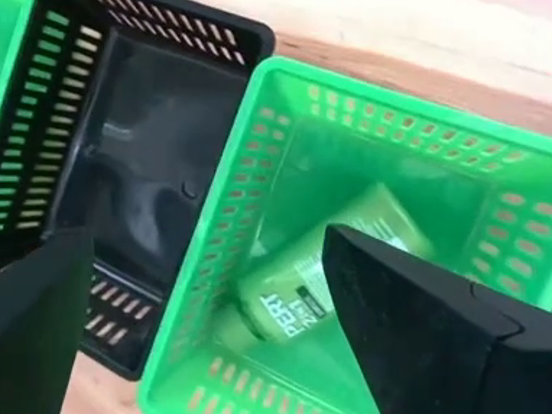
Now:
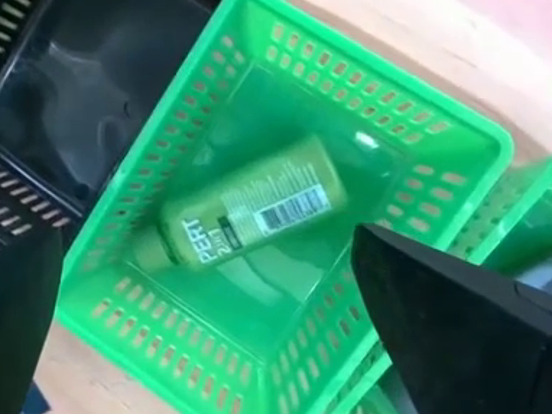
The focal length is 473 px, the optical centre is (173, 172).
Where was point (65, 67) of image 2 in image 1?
[119, 159]
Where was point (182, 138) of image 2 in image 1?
[242, 213]
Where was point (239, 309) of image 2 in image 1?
[340, 374]
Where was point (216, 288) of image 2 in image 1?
[310, 359]
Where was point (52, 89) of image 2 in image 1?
[111, 182]
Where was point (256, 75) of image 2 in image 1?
[306, 130]
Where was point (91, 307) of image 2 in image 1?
[186, 399]
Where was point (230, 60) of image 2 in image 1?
[274, 125]
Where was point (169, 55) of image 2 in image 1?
[215, 129]
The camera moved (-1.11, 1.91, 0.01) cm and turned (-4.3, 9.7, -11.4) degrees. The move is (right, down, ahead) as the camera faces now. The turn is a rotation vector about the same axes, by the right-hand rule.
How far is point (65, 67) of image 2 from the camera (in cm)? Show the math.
Same point in image 1: (119, 159)
Lens distortion: small
With the camera's turn undone = (119, 159) rotated by (4.3, -9.7, 11.4) degrees = (43, 103)
Shift in y = 103 - 67 = 36 px
Pixels from centre = 103 - 172 = -69 px
Depth = (focal length * move down - pixels from centre * move ahead) / shift = (473 * 1.91 - (-69) * 0.01) / 36 = (903.43 - (-0.69)) / 36 = 904.12 / 36 = 25.1 cm
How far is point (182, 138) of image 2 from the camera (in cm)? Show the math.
Same point in image 1: (242, 213)
Lens distortion: small
With the camera's turn undone = (242, 213) rotated by (4.3, -9.7, 11.4) degrees = (156, 182)
Shift in y = 182 - 138 = 44 px
Pixels from centre = 182 - 172 = 10 px
Depth = (focal length * move down - pixels from centre * move ahead) / shift = (473 * 1.91 - 10 * 0.01) / 44 = (903.43 - 0.1) / 44 = 903.33 / 44 = 20.5 cm
